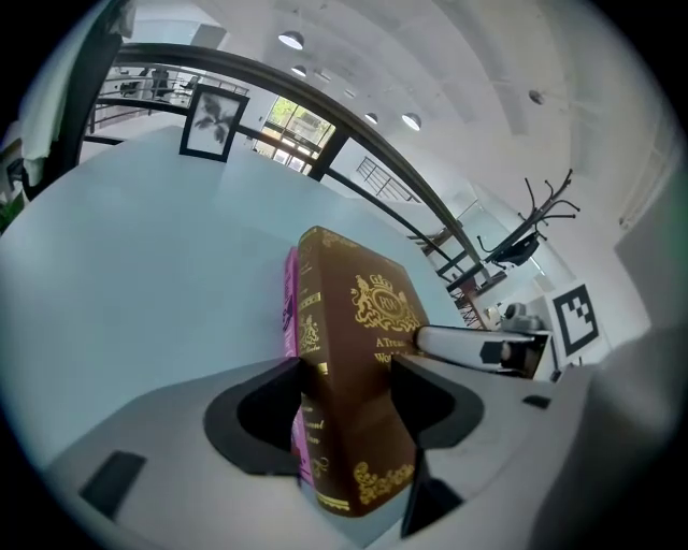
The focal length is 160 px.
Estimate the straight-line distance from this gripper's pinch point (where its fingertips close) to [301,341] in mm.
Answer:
42

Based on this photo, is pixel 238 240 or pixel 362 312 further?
pixel 238 240

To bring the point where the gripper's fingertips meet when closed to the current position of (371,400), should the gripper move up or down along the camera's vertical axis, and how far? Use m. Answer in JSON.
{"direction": "down", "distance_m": 0.038}

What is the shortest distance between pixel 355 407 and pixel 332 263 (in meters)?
0.113

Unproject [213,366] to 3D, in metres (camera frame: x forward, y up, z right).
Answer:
(0.101, -0.075, -0.109)

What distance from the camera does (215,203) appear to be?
20.1 centimetres

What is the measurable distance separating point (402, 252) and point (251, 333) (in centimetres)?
57.7

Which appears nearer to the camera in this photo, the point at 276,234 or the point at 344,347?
the point at 344,347

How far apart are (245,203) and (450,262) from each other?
5.224 feet

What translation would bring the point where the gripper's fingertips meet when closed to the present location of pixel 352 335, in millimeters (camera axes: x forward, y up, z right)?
(6, 9, -4)

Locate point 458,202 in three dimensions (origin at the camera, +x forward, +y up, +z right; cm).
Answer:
(386.0, 210.1, 320.0)

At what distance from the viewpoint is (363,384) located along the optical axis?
10.4 cm

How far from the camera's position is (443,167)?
3.233m

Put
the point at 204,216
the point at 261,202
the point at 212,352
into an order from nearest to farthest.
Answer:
the point at 212,352 → the point at 204,216 → the point at 261,202

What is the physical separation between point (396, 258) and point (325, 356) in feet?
1.537

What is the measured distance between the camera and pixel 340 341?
0.110 meters

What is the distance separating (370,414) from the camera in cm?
9.7

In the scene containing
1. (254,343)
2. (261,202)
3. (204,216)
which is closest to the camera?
(254,343)

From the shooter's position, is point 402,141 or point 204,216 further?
point 402,141

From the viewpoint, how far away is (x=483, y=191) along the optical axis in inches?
107.11

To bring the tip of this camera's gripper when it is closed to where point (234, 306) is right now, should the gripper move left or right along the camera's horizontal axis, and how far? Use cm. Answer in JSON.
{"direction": "left", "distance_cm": 12.0}

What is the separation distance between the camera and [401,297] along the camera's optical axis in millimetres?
172

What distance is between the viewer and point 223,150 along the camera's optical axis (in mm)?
251

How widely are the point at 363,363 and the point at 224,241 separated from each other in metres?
0.214

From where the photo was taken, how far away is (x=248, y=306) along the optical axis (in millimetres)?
153

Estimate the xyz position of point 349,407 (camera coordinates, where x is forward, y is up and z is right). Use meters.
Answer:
(0.093, -0.090, 0.002)
